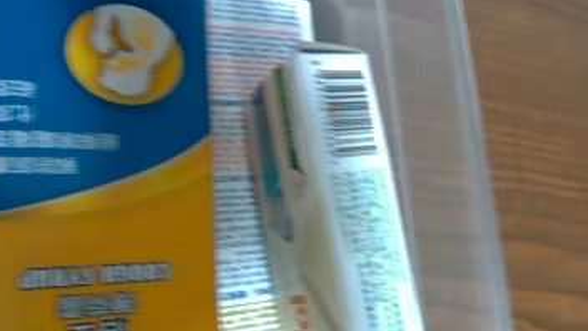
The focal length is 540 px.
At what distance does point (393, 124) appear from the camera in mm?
255

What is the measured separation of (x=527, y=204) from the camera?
0.275 meters

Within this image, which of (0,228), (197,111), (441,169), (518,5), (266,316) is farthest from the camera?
(518,5)

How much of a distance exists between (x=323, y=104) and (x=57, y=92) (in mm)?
66

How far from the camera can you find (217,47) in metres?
0.202

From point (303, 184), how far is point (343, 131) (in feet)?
0.062

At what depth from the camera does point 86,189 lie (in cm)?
13.4

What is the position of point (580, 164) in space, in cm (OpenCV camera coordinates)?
(16.6, -0.1, 29.6)

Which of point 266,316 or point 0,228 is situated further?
point 266,316

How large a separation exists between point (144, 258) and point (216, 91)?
3.11 inches

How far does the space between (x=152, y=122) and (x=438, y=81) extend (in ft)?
0.561

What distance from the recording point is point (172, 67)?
15.0 centimetres

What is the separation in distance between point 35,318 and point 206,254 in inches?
1.55

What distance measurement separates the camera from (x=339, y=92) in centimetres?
15.7

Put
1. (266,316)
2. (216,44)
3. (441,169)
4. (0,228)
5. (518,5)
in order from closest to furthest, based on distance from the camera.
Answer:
(0,228) < (266,316) < (216,44) < (441,169) < (518,5)

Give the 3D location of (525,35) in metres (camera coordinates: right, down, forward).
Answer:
(0.135, -0.076, 0.304)

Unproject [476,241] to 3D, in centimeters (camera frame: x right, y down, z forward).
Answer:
(9.0, 3.7, 25.7)

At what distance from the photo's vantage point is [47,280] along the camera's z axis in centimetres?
12.7

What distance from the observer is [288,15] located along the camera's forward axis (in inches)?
8.45

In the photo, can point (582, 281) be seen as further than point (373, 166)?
Yes

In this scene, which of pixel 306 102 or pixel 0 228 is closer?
pixel 0 228

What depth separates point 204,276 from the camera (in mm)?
140

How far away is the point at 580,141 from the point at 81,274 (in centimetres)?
28.0
